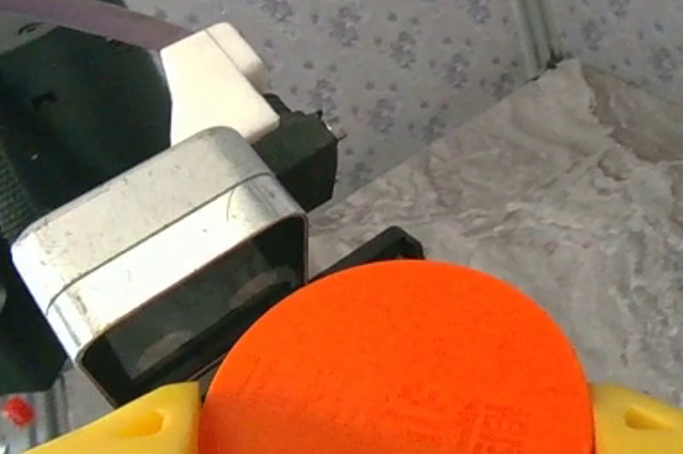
distance gripper fingertips→the round orange screw cap near x=396, y=422? Use a full sentence.
=> The Euclidean distance from the gripper fingertips to the round orange screw cap near x=396, y=422 is 13 millimeters.
